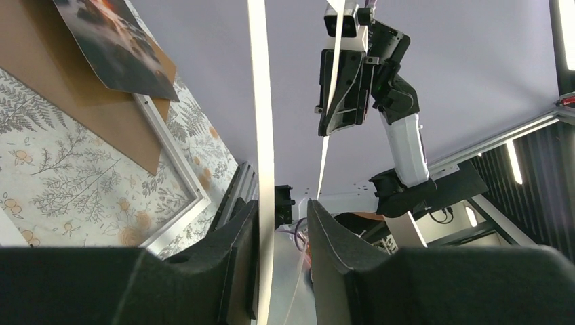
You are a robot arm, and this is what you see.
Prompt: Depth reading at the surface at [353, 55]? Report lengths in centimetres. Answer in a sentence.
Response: The surface at [353, 55] has a depth from the camera of 38.7 cm.

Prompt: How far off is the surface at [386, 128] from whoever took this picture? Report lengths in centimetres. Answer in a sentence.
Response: In this image, the depth of the surface at [386, 128] is roughly 54.2 cm.

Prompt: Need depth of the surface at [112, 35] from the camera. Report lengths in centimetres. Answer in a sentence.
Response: Judging by eye, the surface at [112, 35] is 53.7 cm from the camera.

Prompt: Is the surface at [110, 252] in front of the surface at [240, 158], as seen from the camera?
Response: yes

